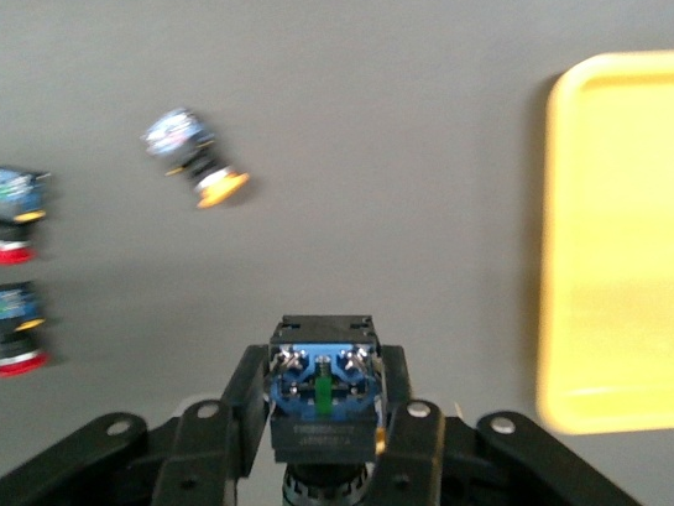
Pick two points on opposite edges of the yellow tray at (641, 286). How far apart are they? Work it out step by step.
Physical size ~ 33.3 cm
Edge pixels: (638, 53), (638, 428)
Apparent size = 428 - 53 = 375 px
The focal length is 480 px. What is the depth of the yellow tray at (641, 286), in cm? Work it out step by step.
Distance = focal length * physical size / apparent size = 480 * 33.3 / 375 = 42.6 cm
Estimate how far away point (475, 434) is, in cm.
11.4
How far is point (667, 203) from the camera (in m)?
0.419
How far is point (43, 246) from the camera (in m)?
0.416
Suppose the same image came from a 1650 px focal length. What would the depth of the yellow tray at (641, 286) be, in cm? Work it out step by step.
Distance = focal length * physical size / apparent size = 1650 * 33.3 / 375 = 146.5 cm
